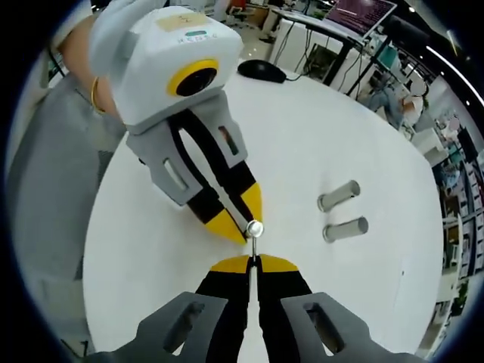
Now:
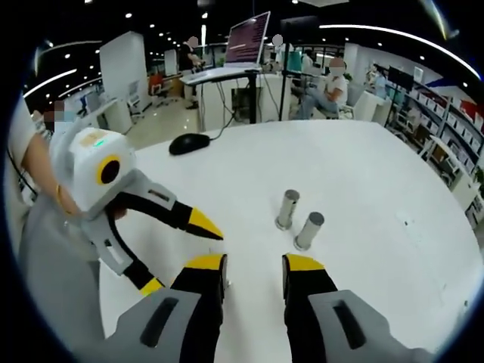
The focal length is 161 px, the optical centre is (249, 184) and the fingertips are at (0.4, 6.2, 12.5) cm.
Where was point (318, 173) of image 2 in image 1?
[371, 175]
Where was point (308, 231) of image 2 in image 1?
[348, 230]
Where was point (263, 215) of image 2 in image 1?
[310, 187]
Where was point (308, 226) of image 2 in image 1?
[351, 226]
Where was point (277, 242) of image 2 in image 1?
[311, 220]
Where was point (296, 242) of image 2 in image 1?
[326, 229]
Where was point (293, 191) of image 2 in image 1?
[357, 185]
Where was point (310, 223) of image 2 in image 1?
[355, 225]
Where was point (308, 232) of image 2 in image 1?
[345, 230]
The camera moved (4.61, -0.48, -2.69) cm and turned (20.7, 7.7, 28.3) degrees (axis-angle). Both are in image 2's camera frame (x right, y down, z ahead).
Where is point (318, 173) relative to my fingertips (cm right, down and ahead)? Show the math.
Same point in image 1: (371, 175)
Lens distortion: too large to triangulate
Estimated depth ≈ 32.1 cm
Right of the camera ≈ 14.8 cm
Down from the camera ≈ -2.4 cm
Offset = (right, down, depth) - fingertips = (14.8, -2.4, 32.1) - (0.4, 6.2, 12.5) = (14.4, -8.6, 19.6) cm
Would closing now pinch that exact spot? no
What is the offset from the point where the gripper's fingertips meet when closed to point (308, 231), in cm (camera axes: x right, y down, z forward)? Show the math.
Same point in image 1: (348, 230)
Lens distortion: too large to triangulate
Estimated depth ≈ 17.3 cm
Right of the camera ≈ 6.9 cm
Down from the camera ≈ 5.4 cm
Offset = (right, down, depth) - fingertips = (6.9, 5.4, 17.3) - (0.4, 6.2, 12.5) = (6.5, -0.8, 4.8) cm
Would closing now pinch that exact spot? no
